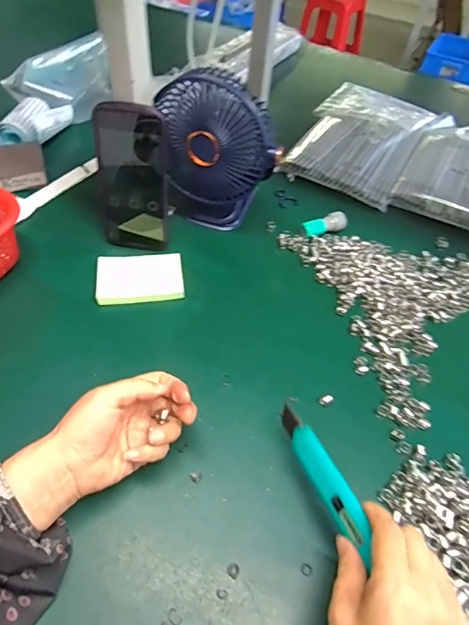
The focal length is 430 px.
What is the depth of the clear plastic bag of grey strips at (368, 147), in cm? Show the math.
Edge pixels: (281, 166), (454, 120)
Real size ≈ 31.0 cm
Size in pixels = √((454 - 281)² + (166 - 120)²) = 179 px
Distance from the camera = focal length × real size / size in pixels = 430 × 31.0 / 179 = 74.5 cm
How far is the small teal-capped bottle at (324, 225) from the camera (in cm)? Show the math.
Edge pixels: (304, 233), (346, 218)
Real size ≈ 6.1 cm
Size in pixels = √((346 - 304)² + (233 - 218)²) = 45 px
Distance from the camera = focal length × real size / size in pixels = 430 × 6.1 / 45 = 58.3 cm
